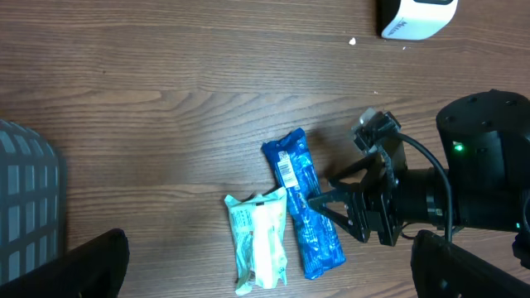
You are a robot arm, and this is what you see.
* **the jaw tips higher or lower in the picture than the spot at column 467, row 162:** lower
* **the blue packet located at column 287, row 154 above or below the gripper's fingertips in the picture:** above
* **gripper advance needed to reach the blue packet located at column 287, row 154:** 24.2 cm
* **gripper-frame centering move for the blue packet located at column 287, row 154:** 2.8 cm to the right and 8.8 cm down
